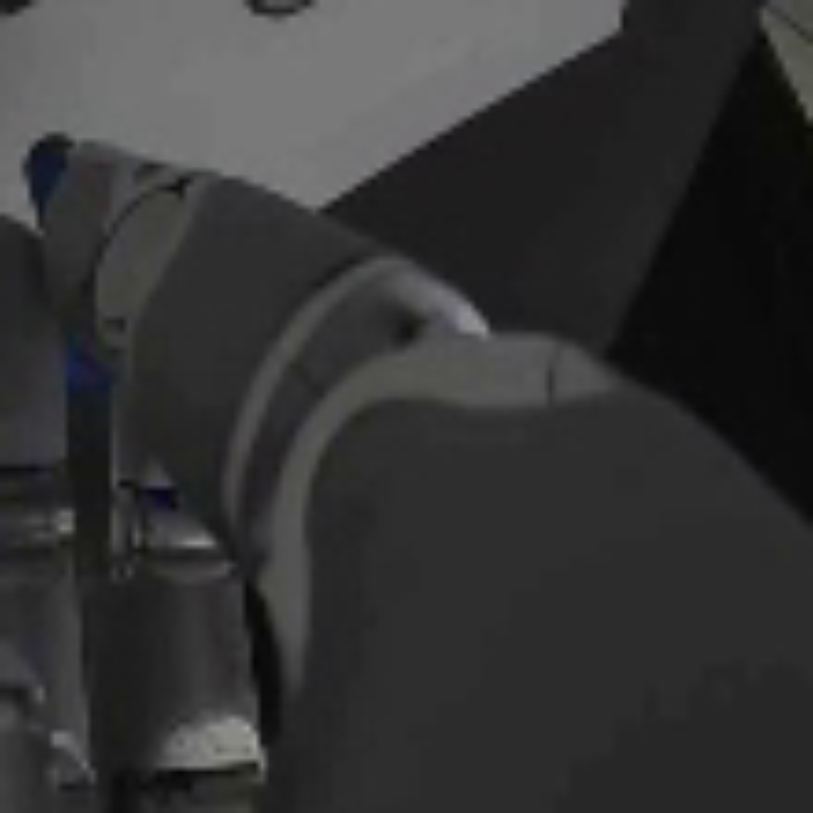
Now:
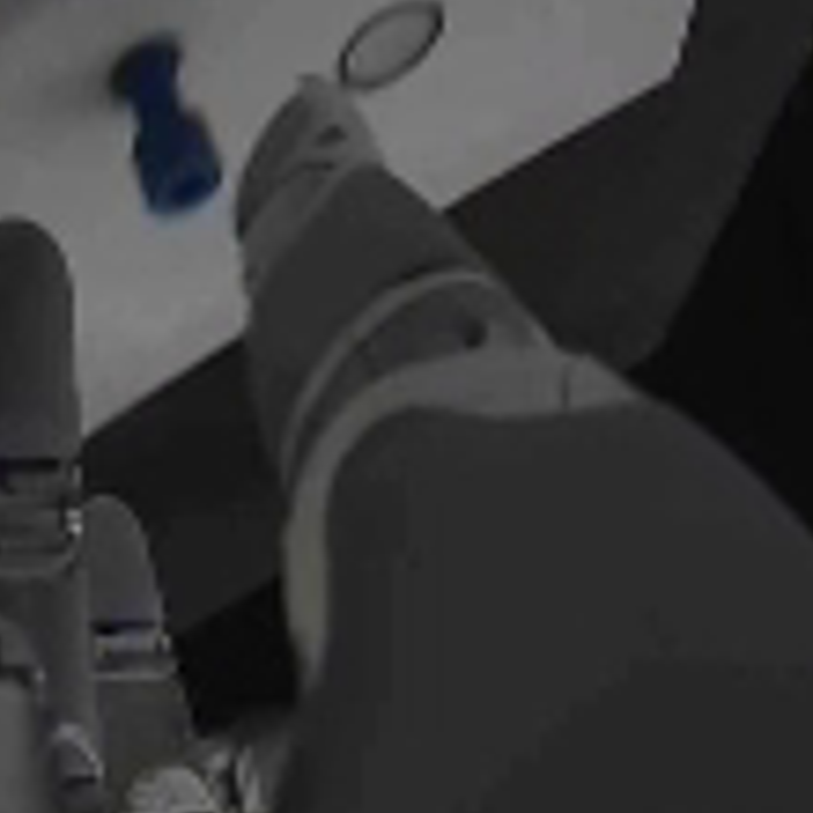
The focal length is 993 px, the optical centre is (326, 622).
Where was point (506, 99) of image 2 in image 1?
[437, 45]
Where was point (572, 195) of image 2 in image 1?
[514, 169]
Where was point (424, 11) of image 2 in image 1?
out of view
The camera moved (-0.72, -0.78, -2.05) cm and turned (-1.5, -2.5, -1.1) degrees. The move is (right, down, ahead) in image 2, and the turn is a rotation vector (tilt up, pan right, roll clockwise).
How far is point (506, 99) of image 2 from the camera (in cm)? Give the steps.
Same point in image 1: (437, 45)
Lens distortion: too large to triangulate
Depth ≈ 22.5 cm
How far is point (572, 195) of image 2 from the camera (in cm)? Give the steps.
Same point in image 1: (514, 169)
Lens distortion: too large to triangulate
Depth ≈ 32.0 cm
